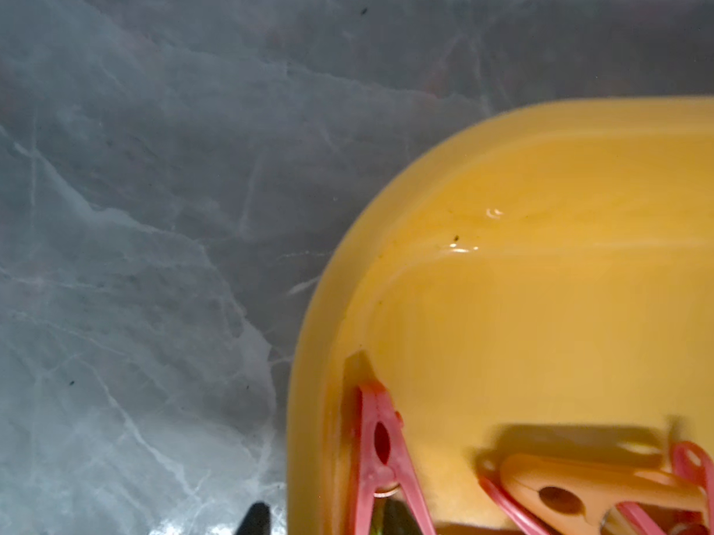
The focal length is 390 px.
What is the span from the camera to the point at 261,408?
12.6cm

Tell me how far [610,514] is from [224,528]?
0.127 m

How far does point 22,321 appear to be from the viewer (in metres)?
0.120

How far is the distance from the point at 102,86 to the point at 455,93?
4.51 inches

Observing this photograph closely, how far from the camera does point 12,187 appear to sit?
12.1 cm

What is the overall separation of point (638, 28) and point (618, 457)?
136 mm

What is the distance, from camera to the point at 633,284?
13.7 cm

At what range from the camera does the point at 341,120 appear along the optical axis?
13.2 centimetres

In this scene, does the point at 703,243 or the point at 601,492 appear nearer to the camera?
the point at 601,492

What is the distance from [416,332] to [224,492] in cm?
8.2

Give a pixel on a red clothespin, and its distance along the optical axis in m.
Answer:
(375, 451), 0.115 m

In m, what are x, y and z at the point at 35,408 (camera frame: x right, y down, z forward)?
(-0.106, 0.044, 0.119)

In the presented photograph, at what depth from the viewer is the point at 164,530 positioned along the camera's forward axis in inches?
4.79

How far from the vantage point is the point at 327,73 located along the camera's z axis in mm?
133

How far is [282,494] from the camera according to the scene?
0.126m

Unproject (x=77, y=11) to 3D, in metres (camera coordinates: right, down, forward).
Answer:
(-0.090, -0.076, 0.126)
